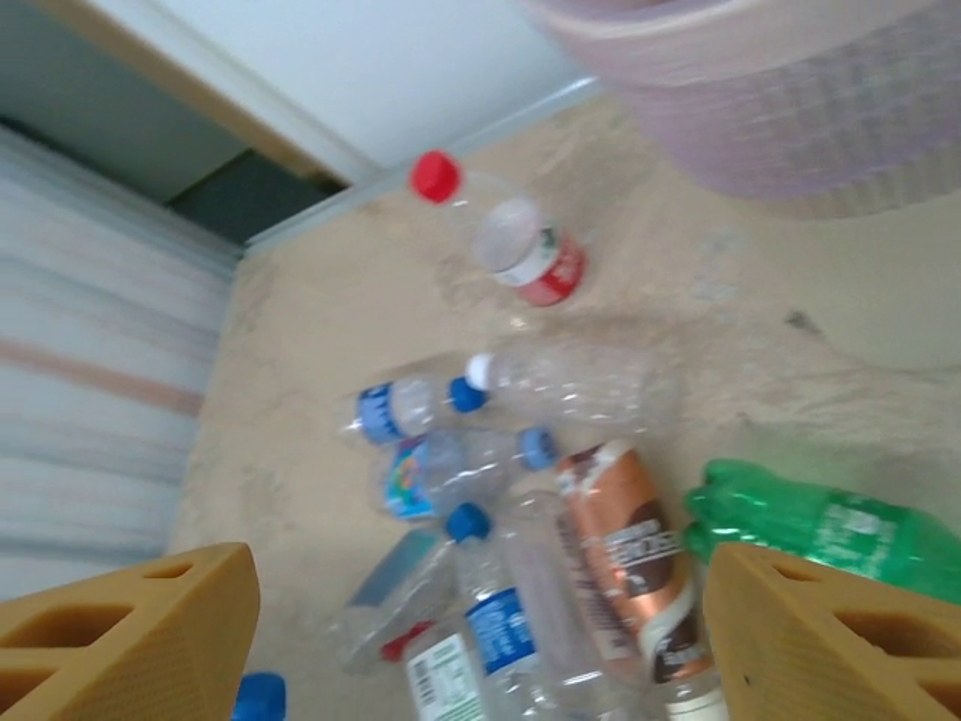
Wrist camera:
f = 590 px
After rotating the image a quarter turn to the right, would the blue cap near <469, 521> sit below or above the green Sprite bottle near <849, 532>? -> Above.
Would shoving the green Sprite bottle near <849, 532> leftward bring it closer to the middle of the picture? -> Yes.
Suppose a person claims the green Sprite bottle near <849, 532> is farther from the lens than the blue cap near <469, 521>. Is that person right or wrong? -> Wrong.
